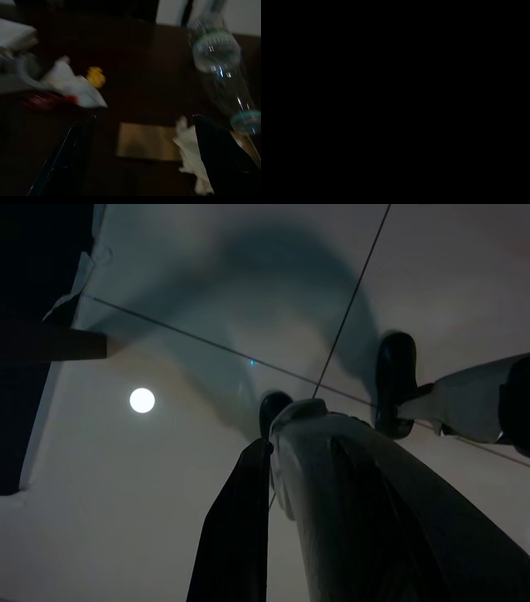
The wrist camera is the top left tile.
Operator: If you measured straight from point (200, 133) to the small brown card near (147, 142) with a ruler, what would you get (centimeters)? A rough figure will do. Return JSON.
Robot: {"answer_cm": 14}
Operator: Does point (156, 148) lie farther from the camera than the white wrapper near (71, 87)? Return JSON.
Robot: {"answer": false}
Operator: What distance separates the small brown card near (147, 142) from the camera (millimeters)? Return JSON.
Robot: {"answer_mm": 230}
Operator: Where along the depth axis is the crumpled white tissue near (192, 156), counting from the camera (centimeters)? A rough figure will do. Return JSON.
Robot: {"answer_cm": 20}
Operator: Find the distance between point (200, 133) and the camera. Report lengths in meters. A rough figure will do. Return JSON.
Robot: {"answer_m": 0.10}
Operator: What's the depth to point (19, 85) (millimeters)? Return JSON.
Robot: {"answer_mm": 266}
